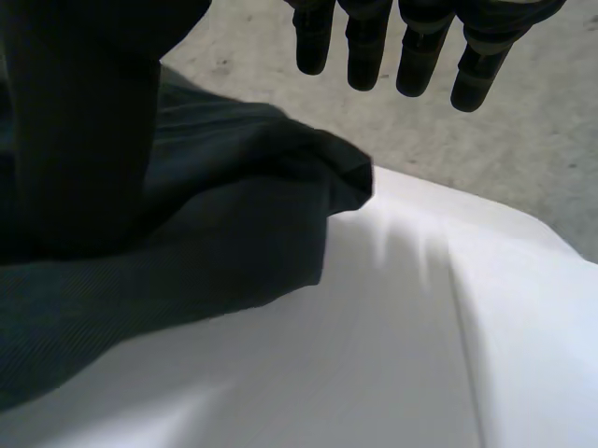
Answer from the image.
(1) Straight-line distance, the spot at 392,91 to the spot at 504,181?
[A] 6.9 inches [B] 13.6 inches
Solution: [A] 6.9 inches
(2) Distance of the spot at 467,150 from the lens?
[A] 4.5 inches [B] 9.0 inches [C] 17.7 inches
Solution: [C] 17.7 inches
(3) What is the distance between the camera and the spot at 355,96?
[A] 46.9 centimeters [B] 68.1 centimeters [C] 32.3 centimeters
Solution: [A] 46.9 centimeters
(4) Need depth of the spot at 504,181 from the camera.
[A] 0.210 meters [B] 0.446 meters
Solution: [B] 0.446 meters
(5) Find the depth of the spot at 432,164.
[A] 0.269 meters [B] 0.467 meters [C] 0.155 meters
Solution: [B] 0.467 meters
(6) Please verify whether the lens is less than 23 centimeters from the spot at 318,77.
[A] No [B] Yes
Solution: [A] No
